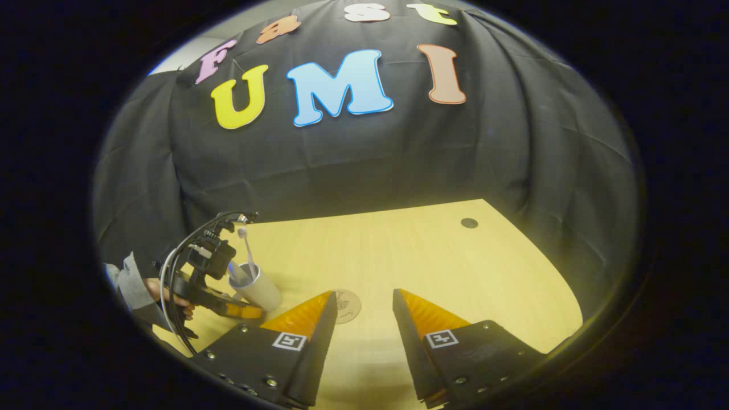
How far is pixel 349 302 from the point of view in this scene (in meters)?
0.283

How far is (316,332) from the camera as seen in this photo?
80 mm

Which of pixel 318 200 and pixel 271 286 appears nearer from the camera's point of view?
pixel 271 286

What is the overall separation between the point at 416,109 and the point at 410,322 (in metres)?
0.629

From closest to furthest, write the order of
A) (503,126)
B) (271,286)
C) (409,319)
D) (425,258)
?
(409,319)
(271,286)
(425,258)
(503,126)

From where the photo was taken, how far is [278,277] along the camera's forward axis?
35.0 cm

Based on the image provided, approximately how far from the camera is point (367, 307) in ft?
0.889

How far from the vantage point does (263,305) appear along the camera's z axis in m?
0.248

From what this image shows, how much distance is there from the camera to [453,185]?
63.2cm

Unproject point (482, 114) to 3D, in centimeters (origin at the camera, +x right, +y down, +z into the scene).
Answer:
(42.5, -39.6, 47.1)

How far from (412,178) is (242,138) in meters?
0.701

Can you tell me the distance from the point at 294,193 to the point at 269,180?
0.401 feet

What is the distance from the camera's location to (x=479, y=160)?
566 mm

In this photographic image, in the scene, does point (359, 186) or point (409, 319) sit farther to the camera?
point (359, 186)

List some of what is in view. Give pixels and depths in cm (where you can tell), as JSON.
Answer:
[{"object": "toothbrush", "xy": [250, 261]}, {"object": "cup", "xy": [259, 287], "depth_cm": 24.2}, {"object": "round tan coaster", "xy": [345, 306], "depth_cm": 27.4}]

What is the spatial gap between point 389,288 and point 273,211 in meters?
0.621

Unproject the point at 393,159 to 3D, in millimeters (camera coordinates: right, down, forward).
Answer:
(96, -196, 595)

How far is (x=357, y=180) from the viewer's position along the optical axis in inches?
25.15
